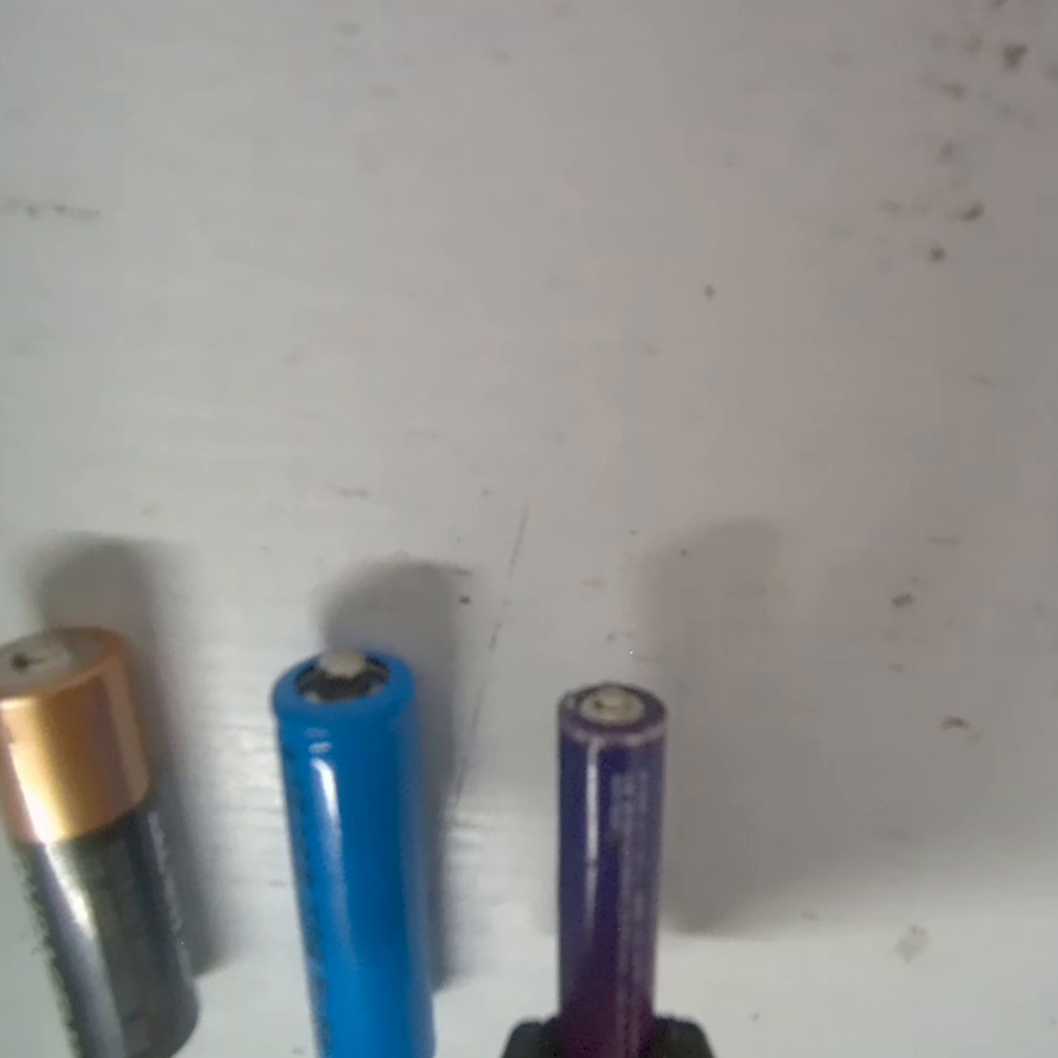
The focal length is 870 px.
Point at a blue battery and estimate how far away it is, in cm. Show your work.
Position in the image: (361, 874)
Opposite edges: (295, 885), (429, 870)
Apparent size = sqrt((429 - 295)**2 + (885 - 870)**2) = 135 px
Actual size ~ 1.3 cm
Distance = focal length * actual size / apparent size = 870 * 1.3 / 135 = 8.4 cm
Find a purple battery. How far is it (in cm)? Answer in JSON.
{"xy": [608, 862], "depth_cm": 8.2}
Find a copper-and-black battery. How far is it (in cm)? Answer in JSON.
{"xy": [83, 850], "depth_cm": 8.8}
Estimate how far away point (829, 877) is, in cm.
10.3
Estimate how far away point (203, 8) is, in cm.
7.2
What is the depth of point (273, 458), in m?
0.09
